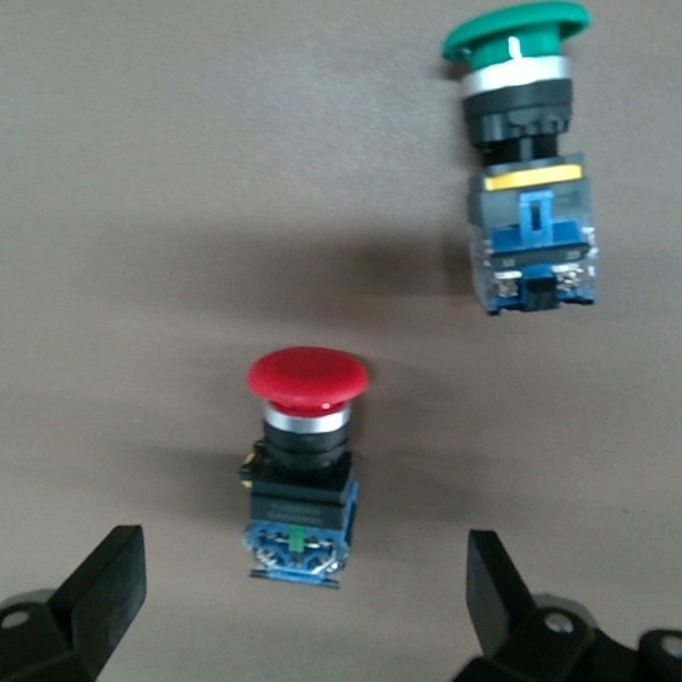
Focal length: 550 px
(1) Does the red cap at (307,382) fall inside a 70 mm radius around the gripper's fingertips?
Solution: yes
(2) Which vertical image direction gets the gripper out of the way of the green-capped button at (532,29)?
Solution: down
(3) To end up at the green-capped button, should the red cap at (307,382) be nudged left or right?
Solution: right
